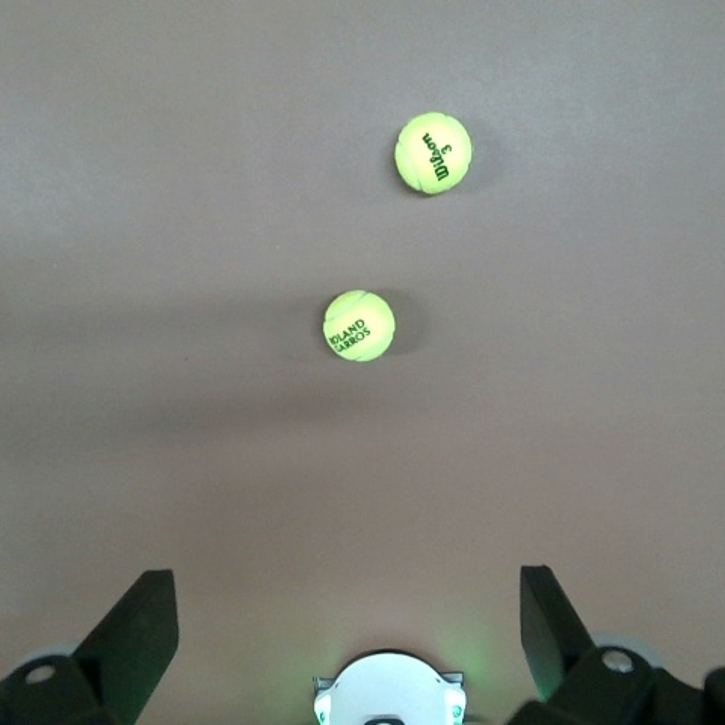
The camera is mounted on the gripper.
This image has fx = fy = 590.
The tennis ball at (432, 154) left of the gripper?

No.

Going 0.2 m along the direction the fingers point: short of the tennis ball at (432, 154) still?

Yes.

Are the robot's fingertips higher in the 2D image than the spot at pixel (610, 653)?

Yes.

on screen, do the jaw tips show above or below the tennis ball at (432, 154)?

Below.

